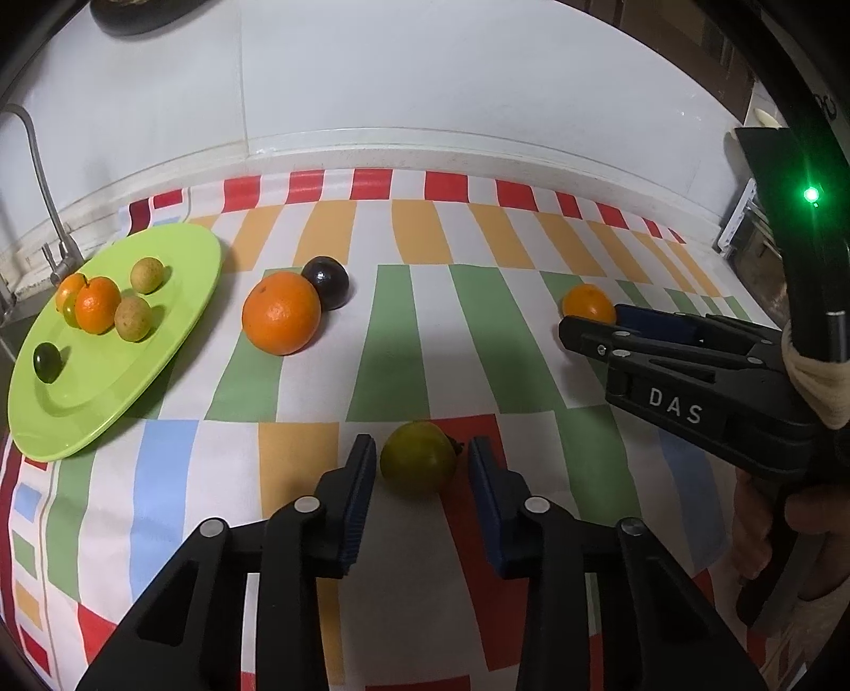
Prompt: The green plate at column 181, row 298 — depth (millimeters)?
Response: Estimated at 161 millimeters.

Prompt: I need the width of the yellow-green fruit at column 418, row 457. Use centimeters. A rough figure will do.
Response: 3 centimeters, roughly.

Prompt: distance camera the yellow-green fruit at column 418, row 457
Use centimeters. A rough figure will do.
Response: The camera is 11 centimeters from the yellow-green fruit at column 418, row 457.

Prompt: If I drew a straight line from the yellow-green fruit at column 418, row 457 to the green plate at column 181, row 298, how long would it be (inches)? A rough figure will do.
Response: They're about 7 inches apart.

